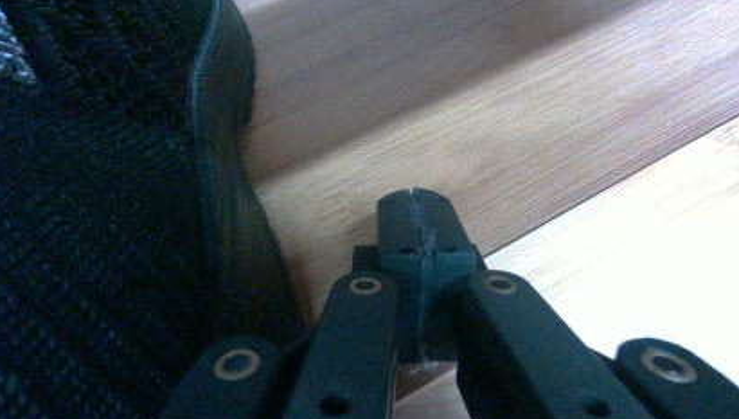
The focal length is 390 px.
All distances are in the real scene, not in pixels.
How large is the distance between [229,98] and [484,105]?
3.37 inches

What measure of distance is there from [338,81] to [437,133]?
47 mm

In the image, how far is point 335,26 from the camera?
169 millimetres

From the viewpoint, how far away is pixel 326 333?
0.06 meters

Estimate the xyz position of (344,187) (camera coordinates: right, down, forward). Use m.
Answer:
(-0.008, -0.007, 0.129)

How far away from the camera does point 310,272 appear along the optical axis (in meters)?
0.11

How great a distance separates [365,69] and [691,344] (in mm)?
134

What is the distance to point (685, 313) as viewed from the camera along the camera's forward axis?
0.325ft

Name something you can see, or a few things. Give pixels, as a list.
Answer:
- black knit shoe (103, 220)

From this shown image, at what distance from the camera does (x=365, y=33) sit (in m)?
0.16

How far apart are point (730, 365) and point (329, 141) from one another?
127 mm

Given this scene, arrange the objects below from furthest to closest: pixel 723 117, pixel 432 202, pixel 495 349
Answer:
pixel 723 117
pixel 432 202
pixel 495 349

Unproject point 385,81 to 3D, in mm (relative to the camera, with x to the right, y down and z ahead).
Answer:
(6, -49, 149)

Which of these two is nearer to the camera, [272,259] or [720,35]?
[272,259]

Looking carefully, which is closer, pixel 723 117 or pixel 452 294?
pixel 452 294

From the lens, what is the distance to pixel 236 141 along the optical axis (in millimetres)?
138

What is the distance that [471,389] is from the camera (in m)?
0.07

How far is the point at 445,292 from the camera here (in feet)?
0.26
